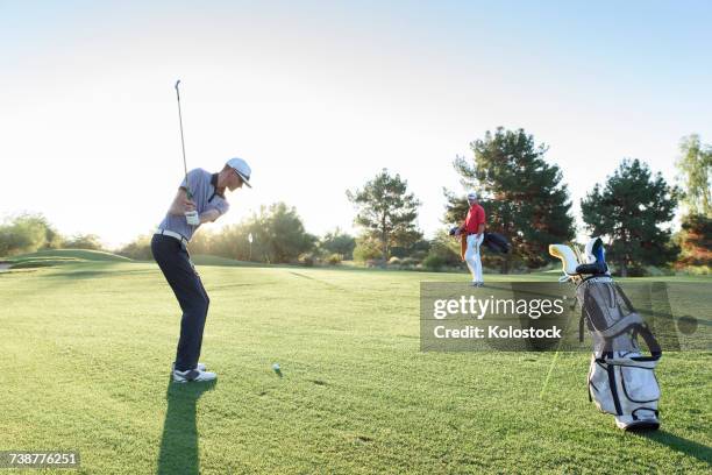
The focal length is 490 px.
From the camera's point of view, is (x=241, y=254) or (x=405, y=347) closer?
(x=405, y=347)

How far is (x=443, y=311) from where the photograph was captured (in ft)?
30.8

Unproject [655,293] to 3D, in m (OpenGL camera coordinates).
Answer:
(6.01, -1.13, -9.77)

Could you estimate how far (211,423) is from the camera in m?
3.90

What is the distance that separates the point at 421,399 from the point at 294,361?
6.13ft

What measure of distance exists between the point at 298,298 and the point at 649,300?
7673 mm

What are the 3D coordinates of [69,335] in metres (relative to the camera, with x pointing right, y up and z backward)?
(-4.48, -1.53, -7.60)

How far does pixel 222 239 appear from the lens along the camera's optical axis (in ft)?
219

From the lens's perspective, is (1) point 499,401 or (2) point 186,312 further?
(2) point 186,312

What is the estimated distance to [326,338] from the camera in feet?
23.3

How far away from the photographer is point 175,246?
16.6 ft

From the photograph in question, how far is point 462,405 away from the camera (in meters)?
4.24

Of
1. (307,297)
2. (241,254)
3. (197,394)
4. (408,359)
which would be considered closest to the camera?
(197,394)

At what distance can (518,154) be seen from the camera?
165 feet

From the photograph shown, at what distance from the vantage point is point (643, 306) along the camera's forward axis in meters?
8.50

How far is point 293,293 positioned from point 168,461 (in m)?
10.2

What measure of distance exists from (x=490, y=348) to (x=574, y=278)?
2.34 meters

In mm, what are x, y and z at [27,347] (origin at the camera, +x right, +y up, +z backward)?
(-4585, -1534, -6793)

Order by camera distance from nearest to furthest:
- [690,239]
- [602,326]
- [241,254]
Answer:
[602,326] < [690,239] < [241,254]

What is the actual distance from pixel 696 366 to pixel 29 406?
6.72 metres

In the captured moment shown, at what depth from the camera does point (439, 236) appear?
199ft

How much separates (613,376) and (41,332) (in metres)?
8.31

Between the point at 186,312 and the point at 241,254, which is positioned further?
the point at 241,254
